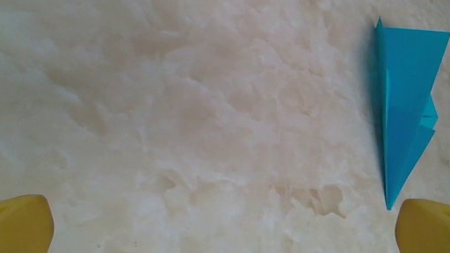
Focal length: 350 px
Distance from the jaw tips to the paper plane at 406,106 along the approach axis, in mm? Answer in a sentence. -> The paper plane at 406,106 lies ahead of the gripper tips, along the gripper axis, by 242 millimetres.
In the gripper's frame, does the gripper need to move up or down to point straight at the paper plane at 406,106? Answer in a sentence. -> In the gripper frame, the vertical direction toward the paper plane at 406,106 is down.
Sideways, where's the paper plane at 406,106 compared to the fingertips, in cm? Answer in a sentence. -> Measured sideways from the fingers, the position of the paper plane at 406,106 is 18.8 centimetres right.
